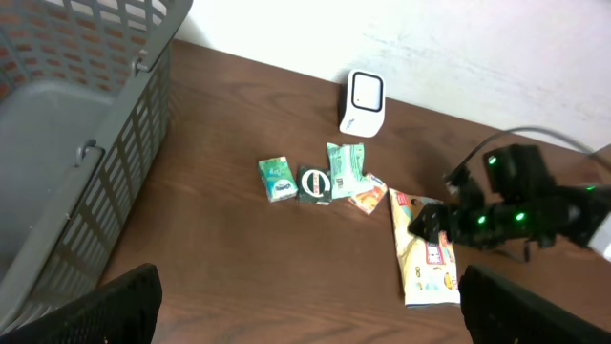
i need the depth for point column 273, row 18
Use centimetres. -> Point column 273, row 18 is at a depth of 62.2 centimetres.
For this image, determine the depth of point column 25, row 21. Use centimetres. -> In camera coordinates, point column 25, row 21 has a depth of 43.0 centimetres.
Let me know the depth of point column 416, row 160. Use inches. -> Seen from the camera, point column 416, row 160 lies at a depth of 28.1 inches.
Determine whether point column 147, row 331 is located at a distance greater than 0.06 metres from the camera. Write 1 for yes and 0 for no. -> 1
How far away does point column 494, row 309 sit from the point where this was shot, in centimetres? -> The range from the camera to point column 494, row 309 is 7.5 centimetres.
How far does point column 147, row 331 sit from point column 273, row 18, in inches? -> The straight-line distance between point column 273, row 18 and point column 147, row 331 is 25.2 inches.
